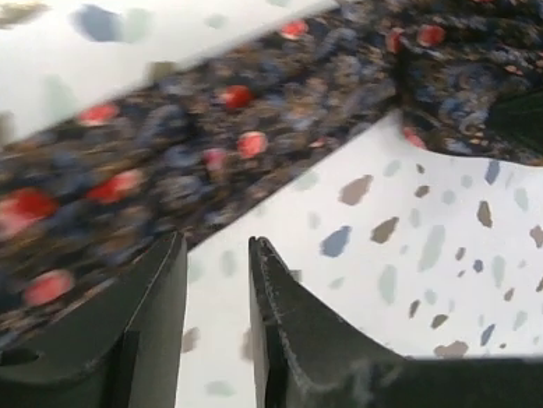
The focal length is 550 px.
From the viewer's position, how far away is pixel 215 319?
23.2 cm

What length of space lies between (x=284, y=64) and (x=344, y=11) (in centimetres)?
4.0

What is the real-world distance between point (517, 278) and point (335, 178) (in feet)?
0.57

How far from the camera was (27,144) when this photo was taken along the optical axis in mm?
173

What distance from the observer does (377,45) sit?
24.0 cm

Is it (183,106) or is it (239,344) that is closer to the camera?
(183,106)

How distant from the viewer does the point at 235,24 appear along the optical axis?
0.683 feet

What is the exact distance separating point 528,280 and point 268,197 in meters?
0.22

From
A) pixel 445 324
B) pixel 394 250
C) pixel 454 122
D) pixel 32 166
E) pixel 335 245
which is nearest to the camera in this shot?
pixel 32 166

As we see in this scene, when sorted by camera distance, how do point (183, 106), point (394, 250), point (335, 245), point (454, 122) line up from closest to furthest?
1. point (183, 106)
2. point (454, 122)
3. point (335, 245)
4. point (394, 250)

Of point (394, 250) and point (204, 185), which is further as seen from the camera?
point (394, 250)

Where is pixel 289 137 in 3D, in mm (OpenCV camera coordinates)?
(7, -28, 223)

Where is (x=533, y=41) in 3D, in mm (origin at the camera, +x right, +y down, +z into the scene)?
(106, -66, 219)

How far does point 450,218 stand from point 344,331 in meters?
0.24

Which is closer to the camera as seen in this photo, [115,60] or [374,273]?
[115,60]

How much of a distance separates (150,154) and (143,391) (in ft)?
0.36

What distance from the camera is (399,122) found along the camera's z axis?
0.886 ft

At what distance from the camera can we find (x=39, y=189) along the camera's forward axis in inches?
6.93

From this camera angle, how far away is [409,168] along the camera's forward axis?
281 mm

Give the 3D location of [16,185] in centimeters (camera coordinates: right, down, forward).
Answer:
(-8.3, -0.6, 17.2)

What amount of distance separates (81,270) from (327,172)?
117mm

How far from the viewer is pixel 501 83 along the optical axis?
221 millimetres

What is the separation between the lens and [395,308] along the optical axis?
29.7 cm
